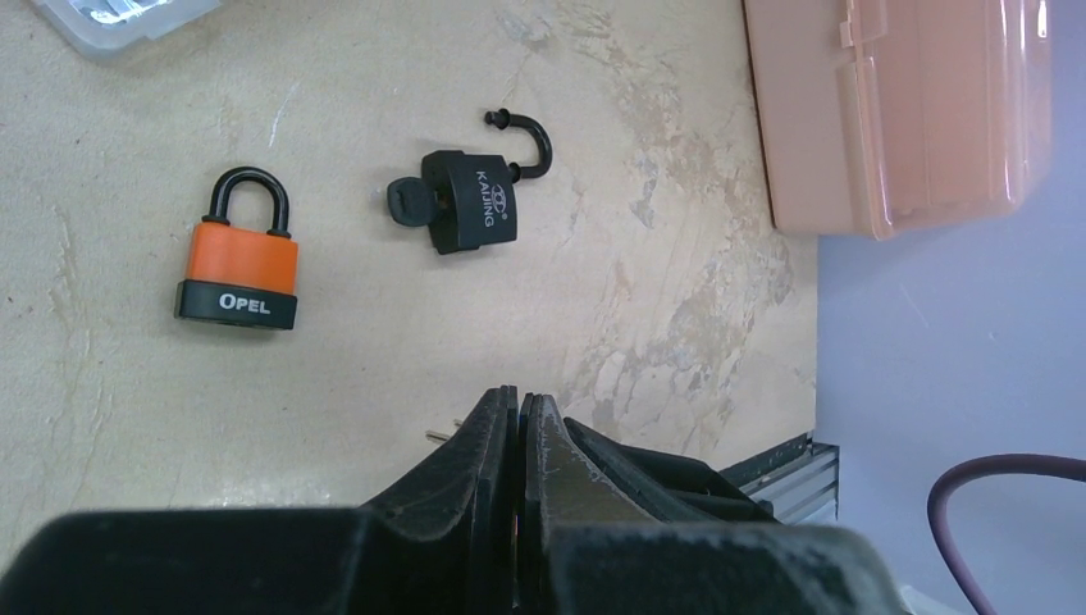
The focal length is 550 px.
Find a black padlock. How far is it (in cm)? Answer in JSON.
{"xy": [457, 201], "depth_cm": 29.8}
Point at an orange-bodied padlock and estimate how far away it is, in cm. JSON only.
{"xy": [236, 291], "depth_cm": 23.2}
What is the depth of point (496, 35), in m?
0.350
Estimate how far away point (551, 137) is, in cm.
38.3
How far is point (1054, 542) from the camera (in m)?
0.573
